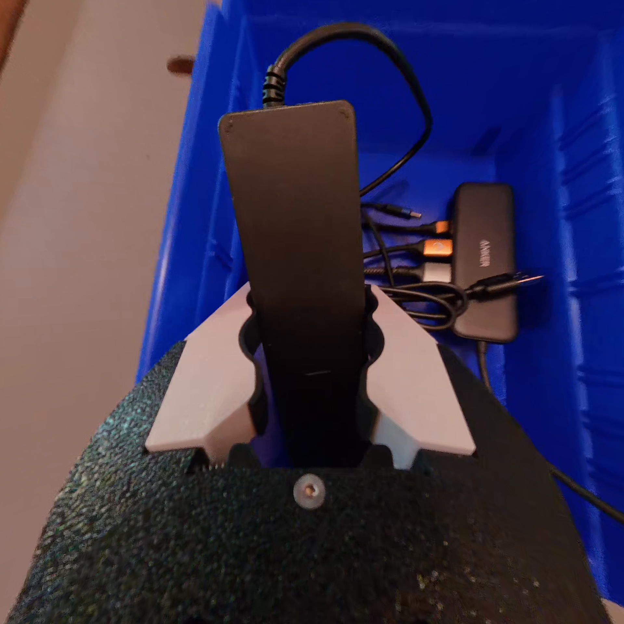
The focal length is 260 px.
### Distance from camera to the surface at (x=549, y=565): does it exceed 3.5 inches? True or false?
false

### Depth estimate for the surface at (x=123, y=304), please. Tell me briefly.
Close to 8 inches.

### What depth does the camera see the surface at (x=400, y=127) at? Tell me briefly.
Estimated at 8 inches.

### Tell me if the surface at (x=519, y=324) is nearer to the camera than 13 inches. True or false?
true

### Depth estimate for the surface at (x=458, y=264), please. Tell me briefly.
About 7 inches from the camera.

